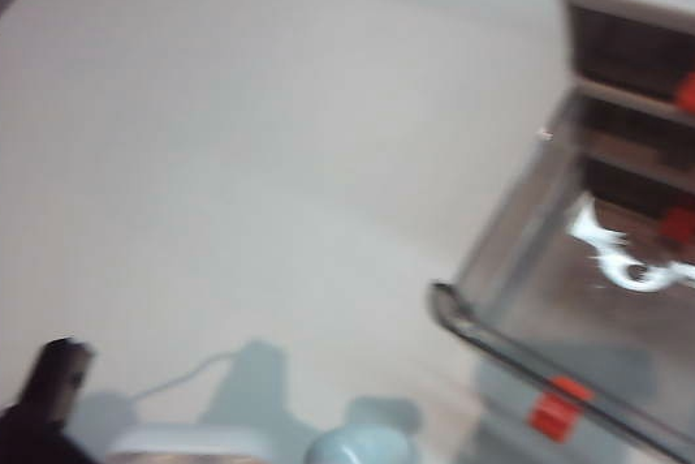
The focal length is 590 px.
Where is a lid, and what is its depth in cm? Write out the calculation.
Location: (155, 458)
Endpoints: (105, 459), (269, 457)
Size in pixels = sqrt((269 - 105)^2 + (459 - 457)^2) = 164 px
Actual size ≈ 4.0 cm
Distance = focal length * actual size / size in pixels = 590 * 4.0 / 164 = 14.4 cm
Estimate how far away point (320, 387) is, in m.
0.36
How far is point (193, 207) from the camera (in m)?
0.44
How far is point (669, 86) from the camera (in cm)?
23.4
